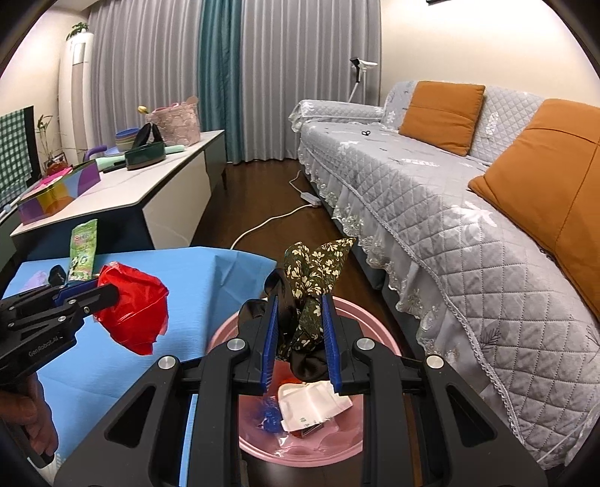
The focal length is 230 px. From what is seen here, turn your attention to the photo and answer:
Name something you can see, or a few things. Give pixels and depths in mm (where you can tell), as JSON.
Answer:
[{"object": "dark floral cloth scrunchie", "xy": [311, 277], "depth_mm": 130}, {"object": "pink bin", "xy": [379, 337]}, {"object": "grey sofa", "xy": [450, 209], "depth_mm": 328}, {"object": "white counter", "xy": [131, 191], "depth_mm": 378}]

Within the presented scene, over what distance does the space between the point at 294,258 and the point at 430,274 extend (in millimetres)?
365

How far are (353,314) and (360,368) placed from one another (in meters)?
0.28

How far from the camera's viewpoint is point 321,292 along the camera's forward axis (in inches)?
4.95

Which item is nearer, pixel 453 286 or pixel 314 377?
pixel 314 377

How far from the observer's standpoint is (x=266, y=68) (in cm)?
161.1

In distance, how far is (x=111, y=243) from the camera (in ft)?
1.15

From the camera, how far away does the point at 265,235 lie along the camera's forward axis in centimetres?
101.0

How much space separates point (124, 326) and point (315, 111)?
1.69 m

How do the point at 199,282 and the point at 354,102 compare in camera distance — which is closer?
the point at 199,282

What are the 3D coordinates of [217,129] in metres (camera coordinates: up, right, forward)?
(1.070, -0.754, 1.829)

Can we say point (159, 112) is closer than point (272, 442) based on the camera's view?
No

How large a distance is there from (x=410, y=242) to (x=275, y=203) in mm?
971

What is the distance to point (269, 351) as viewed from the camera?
0.254 feet

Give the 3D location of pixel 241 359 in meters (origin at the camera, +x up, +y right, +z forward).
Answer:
(-0.039, -0.020, 0.071)

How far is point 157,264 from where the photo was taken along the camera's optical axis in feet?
1.13

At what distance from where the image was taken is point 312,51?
157.0 centimetres

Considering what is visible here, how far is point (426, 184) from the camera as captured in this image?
0.40 m
